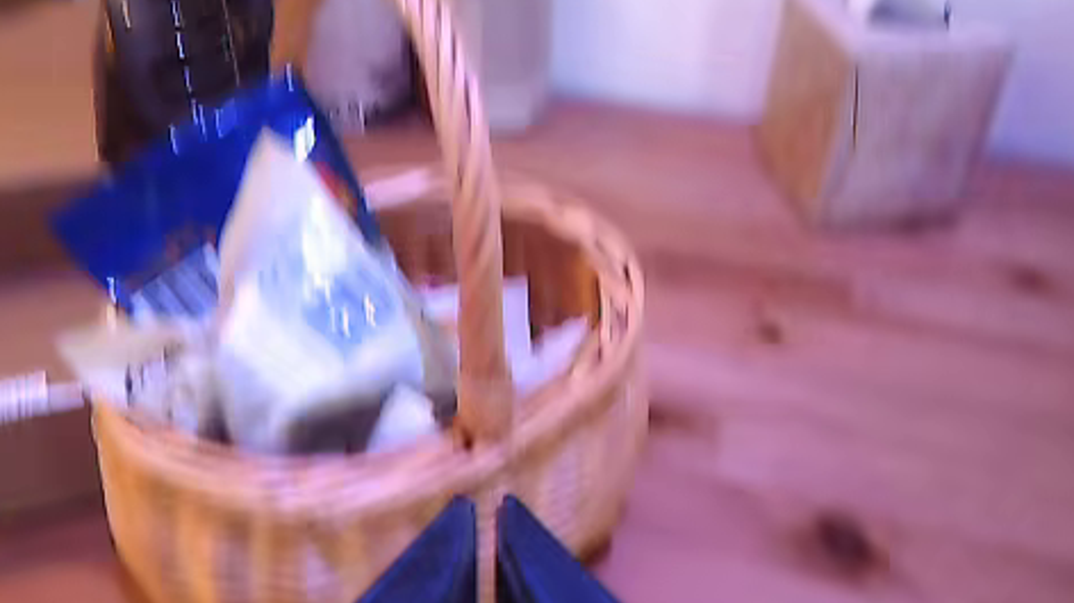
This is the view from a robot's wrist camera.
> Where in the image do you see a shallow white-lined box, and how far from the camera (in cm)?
The camera can't see the shallow white-lined box from here.
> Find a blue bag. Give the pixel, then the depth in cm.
[178, 183], 37.2 cm
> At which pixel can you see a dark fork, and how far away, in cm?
I don't see the dark fork anywhere in the frame.
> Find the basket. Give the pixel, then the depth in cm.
[340, 544], 33.0 cm
